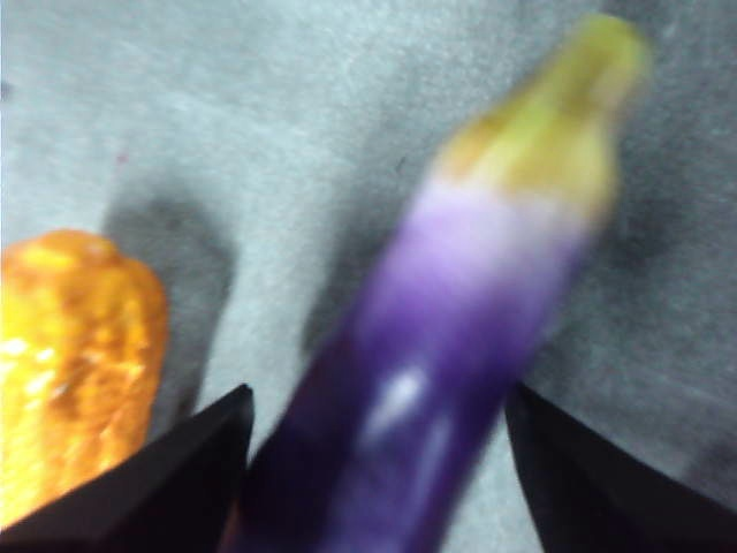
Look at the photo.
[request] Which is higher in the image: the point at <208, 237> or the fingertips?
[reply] the point at <208, 237>
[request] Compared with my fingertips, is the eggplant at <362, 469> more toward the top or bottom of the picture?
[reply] bottom
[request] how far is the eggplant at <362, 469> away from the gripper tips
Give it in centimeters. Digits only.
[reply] 3.6
